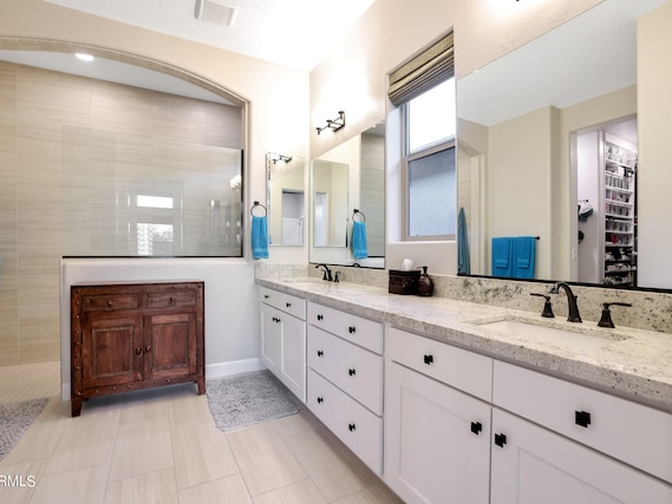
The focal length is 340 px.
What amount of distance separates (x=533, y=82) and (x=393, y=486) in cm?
184

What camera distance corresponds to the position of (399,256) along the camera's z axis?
90.1 inches

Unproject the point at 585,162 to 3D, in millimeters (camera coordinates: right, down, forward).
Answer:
(961, -347, 1338)

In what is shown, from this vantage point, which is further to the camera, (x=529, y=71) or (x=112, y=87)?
(x=112, y=87)

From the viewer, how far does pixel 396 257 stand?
2.32m

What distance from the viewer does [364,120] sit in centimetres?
261

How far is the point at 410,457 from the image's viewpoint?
4.35 feet

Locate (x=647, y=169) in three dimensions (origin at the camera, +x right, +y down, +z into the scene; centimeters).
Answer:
(104, -27, 116)

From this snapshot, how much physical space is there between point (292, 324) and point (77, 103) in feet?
10.3

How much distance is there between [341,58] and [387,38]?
0.62m

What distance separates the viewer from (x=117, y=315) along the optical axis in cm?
234

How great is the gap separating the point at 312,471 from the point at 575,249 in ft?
5.24

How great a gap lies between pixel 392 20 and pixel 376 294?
1820mm

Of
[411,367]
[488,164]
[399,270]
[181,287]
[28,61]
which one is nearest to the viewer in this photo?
[411,367]

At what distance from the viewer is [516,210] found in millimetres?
1569

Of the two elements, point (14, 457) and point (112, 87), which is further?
point (112, 87)

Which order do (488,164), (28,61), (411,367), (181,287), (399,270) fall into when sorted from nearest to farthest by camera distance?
1. (411,367)
2. (488,164)
3. (399,270)
4. (181,287)
5. (28,61)

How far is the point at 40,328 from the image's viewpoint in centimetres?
324

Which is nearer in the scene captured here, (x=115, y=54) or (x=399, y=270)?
(x=399, y=270)

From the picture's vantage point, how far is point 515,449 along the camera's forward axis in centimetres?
96

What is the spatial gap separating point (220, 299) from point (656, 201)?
113 inches

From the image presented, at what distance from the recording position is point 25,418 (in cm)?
222

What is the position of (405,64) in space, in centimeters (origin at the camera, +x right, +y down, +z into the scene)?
(45, -122, 222)
